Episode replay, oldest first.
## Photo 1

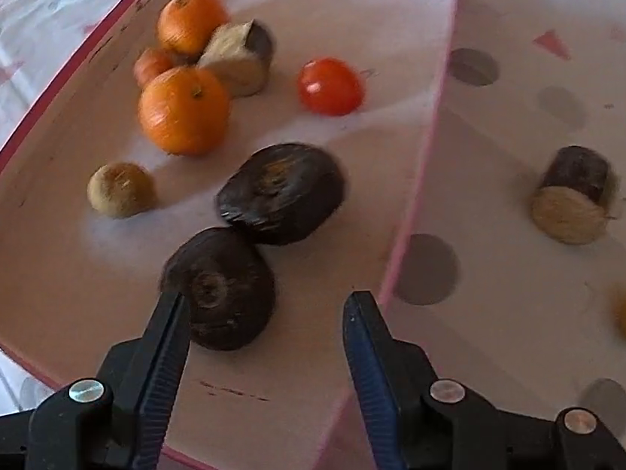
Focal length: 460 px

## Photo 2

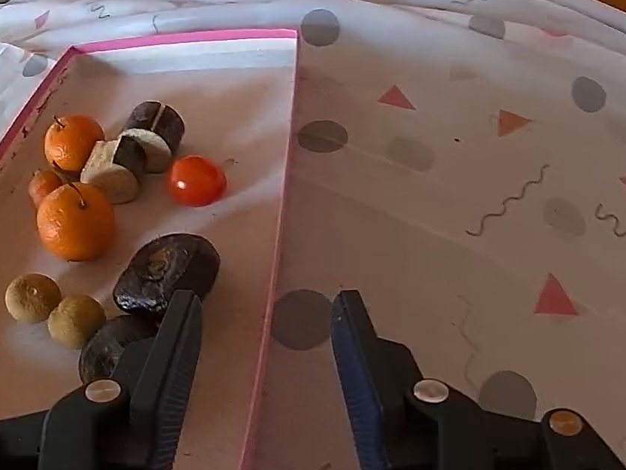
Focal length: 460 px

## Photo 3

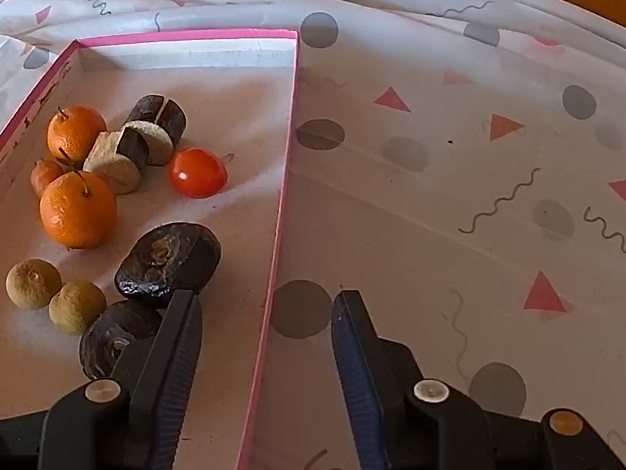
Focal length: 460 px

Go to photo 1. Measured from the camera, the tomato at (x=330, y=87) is 20.3 centimetres away.
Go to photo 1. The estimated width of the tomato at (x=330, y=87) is 3.0 centimetres.
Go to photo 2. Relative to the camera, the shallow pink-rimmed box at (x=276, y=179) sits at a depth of 26.1 centimetres.
